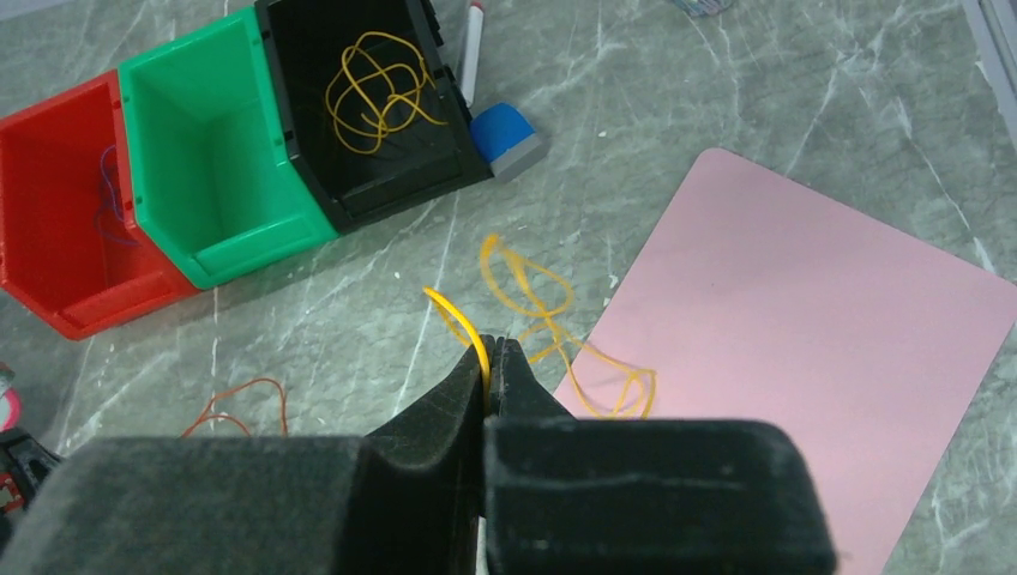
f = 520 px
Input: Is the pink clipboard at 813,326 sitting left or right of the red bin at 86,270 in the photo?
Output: right
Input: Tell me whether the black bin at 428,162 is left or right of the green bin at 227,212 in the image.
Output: right
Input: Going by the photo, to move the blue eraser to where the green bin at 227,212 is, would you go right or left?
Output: left
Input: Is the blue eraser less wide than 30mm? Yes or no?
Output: No.
